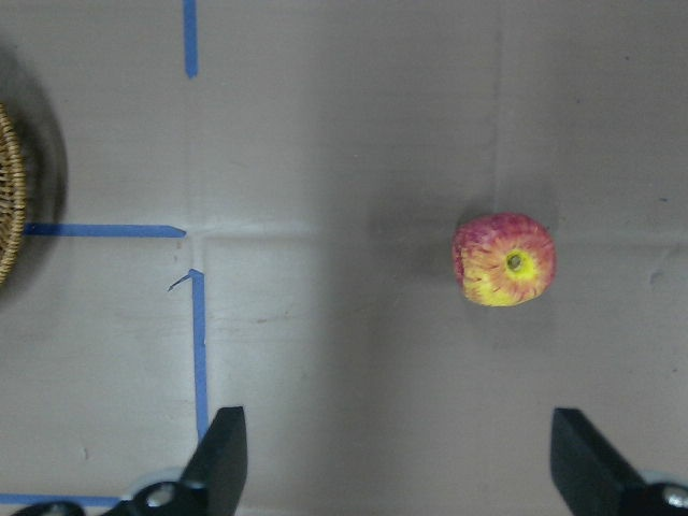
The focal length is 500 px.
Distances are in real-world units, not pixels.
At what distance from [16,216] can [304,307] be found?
0.216 m

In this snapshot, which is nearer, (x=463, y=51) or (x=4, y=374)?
(x=463, y=51)

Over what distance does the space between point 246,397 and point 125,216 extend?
175mm

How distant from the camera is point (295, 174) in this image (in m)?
0.389

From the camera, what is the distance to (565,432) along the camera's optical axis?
128 millimetres

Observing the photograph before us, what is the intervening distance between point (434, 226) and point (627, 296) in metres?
0.166

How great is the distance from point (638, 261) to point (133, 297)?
1.326 feet

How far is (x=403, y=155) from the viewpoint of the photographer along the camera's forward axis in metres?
0.386

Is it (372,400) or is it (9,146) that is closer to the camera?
(9,146)

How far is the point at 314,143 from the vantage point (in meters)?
0.385

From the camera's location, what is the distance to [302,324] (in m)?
0.407

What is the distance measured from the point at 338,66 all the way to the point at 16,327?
1.091 ft

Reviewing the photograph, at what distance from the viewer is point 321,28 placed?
37.1 cm

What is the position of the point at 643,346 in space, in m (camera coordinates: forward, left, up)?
(0.410, -0.237, -0.073)

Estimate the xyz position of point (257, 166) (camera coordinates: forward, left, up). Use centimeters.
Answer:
(38.8, 7.4, 7.0)

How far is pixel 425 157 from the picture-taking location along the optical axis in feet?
1.266

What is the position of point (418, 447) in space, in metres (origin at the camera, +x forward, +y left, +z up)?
(0.423, -0.055, -0.160)

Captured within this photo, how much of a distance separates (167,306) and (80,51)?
0.670 feet

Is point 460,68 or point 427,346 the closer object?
point 460,68

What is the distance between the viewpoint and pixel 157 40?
14.67 inches

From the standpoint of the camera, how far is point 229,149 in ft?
1.265
